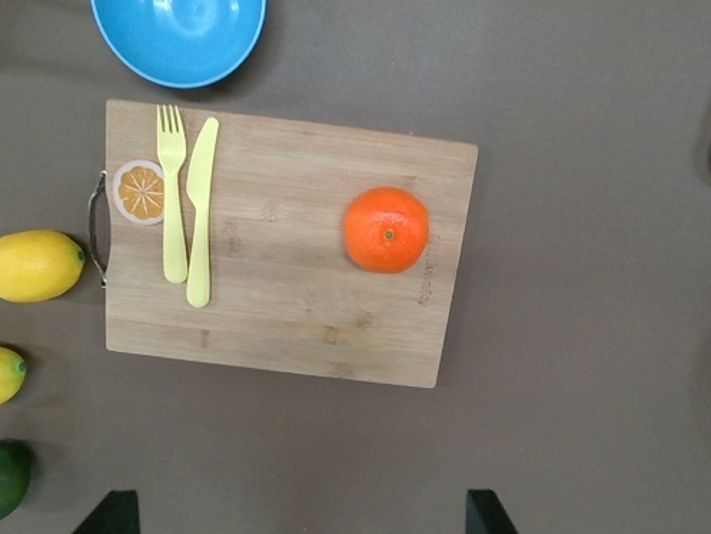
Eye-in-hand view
camera to pixel <15, 431> distance pls
A rough figure will do. Reply in plain English.
0.57 m, roughly.
What's the z-distance of the yellow plastic fork located at <172, 191> from the camera? A rough figure will do. Reply in plain English.
The yellow plastic fork located at <172, 191> sits about 0.49 m away.
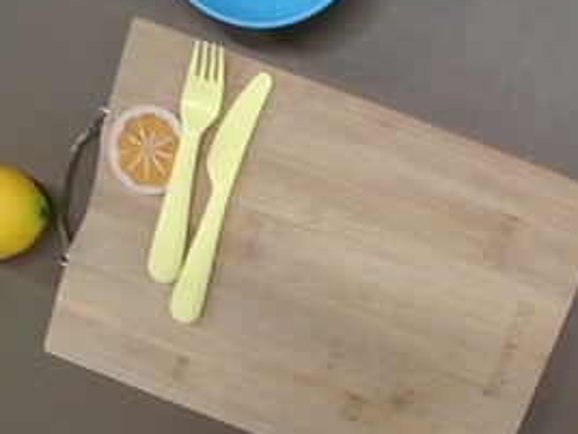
camera to pixel <147, 83> distance pls
A rough figure will do. Reply in plain English.
0.57 m, roughly.
What's the z-distance of pixel <190, 312> from the camera? A rough figure will do. Reply in plain English.
Pixel <190, 312> sits about 0.58 m away.
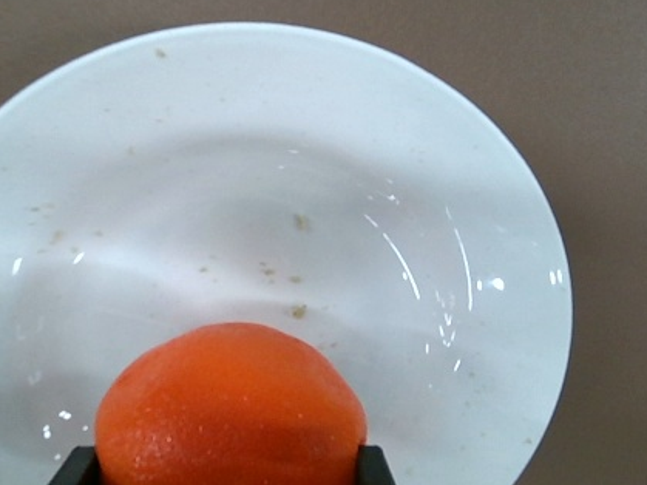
camera to the orange located at <230, 462> distance pls
A rough figure will do. Reply in plain English.
0.13 m, roughly.
What's the z-distance of pixel <53, 50> from the camera? A rough figure will do. Reply in plain English.
Pixel <53, 50> sits about 0.19 m away.
